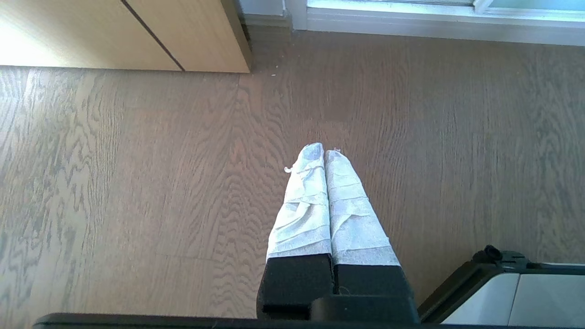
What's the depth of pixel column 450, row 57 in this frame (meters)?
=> From where the picture was taken, pixel column 450, row 57 is about 0.685 m away.
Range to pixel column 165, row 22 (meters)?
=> Along the camera's viewing axis, pixel column 165, row 22 is 0.516 m out.
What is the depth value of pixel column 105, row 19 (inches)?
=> Relative to the camera, pixel column 105, row 19 sits at a depth of 20.3 in.
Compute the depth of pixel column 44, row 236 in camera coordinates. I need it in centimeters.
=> The depth of pixel column 44, row 236 is 65.6 cm.
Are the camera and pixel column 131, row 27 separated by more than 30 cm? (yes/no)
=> yes
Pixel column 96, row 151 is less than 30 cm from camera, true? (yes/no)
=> no
